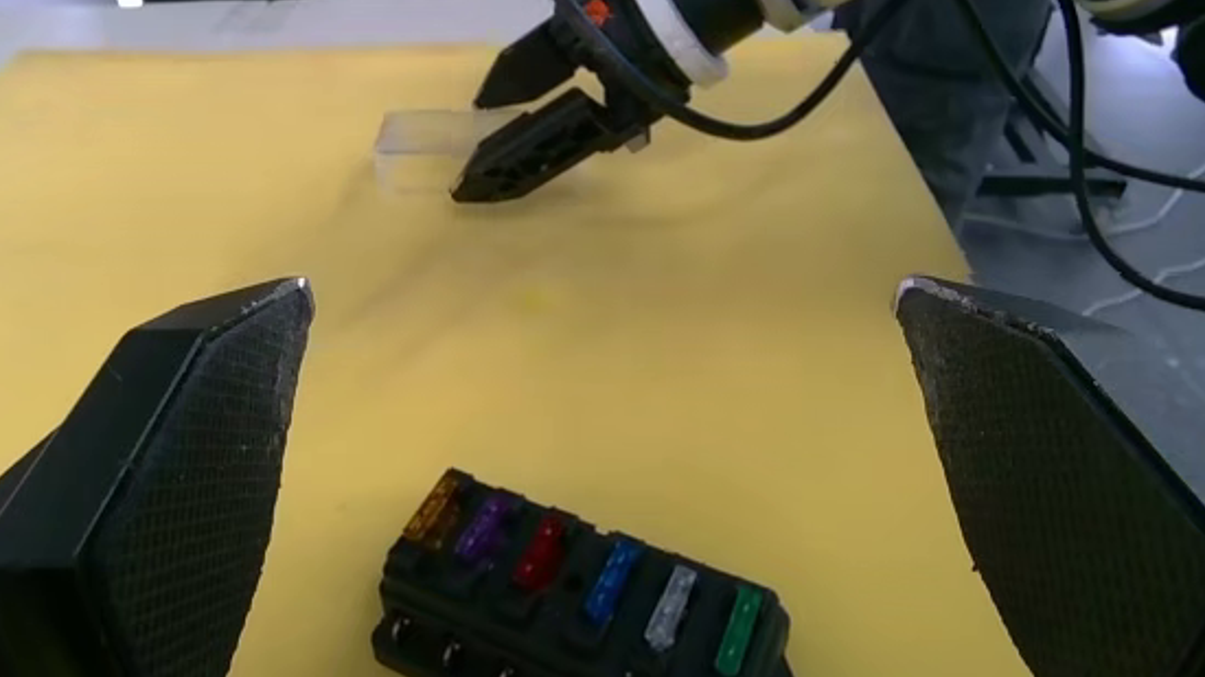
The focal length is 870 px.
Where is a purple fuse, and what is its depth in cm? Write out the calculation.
Position in the image: (480, 535)
Opposite edges: (464, 561), (509, 497)
Apparent size = sqrt((509 - 464)^2 + (561 - 497)^2) = 78 px
True size ≈ 2.1 cm
Depth = focal length * true size / apparent size = 870 * 2.1 / 78 = 23.4 cm
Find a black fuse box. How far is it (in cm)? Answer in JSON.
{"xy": [605, 645], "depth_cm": 19.1}
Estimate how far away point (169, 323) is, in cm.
7.7
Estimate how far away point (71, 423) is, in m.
0.07
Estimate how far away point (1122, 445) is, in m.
0.06
